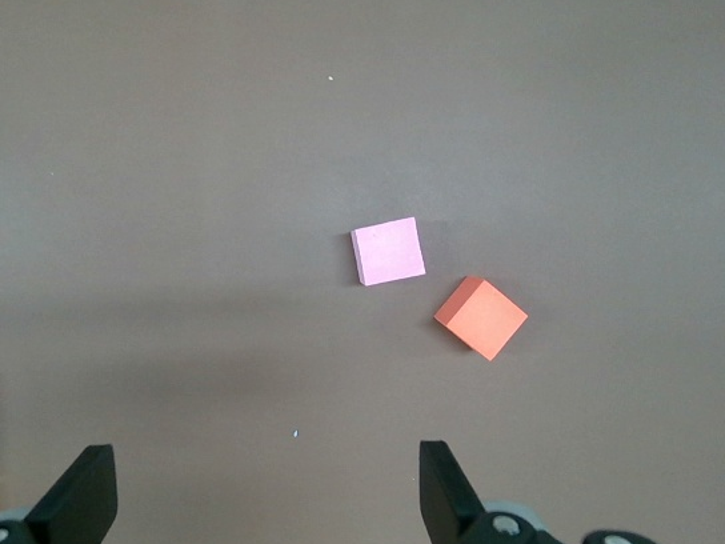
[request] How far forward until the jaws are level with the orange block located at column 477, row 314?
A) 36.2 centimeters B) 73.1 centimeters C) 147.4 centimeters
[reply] A
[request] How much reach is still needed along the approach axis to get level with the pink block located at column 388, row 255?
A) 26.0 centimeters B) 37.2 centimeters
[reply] B
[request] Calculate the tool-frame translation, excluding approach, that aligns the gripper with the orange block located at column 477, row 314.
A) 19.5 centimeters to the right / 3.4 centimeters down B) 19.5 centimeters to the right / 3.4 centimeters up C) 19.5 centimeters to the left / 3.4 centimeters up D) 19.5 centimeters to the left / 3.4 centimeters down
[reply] A
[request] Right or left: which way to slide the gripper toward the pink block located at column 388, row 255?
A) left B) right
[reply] B
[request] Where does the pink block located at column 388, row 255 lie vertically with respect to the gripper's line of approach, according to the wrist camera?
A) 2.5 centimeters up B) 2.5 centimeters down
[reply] A
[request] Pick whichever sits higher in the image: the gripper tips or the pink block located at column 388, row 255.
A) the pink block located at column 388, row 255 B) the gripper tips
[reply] A
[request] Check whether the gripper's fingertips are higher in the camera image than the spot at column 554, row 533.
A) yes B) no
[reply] A
